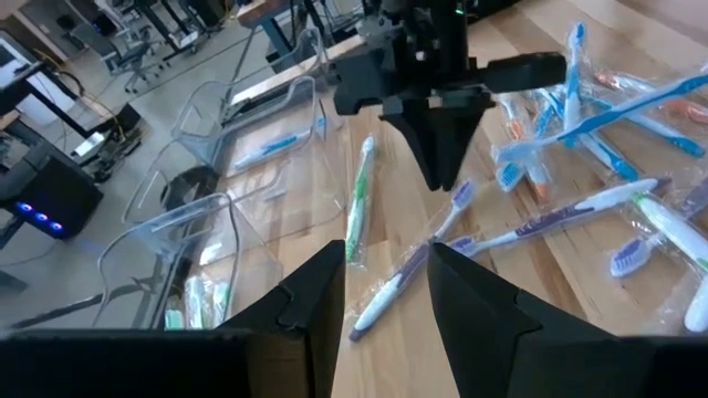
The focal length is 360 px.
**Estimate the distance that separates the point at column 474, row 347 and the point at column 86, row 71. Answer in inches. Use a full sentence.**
The actual distance between the point at column 474, row 347 and the point at column 86, row 71 is close to 257.3 in.

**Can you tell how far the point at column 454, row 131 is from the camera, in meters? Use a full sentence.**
The point at column 454, row 131 lies at roughly 0.285 m from the camera.

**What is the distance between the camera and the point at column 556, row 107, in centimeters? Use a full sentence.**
Relative to the camera, the point at column 556, row 107 sits at a depth of 36.0 cm.

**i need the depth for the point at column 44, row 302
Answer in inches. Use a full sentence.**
The point at column 44, row 302 is at a depth of 95.1 in.

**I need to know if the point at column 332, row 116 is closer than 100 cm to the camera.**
yes

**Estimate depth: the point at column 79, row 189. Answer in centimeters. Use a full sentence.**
In this image, the depth of the point at column 79, row 189 is roughly 304.9 cm.

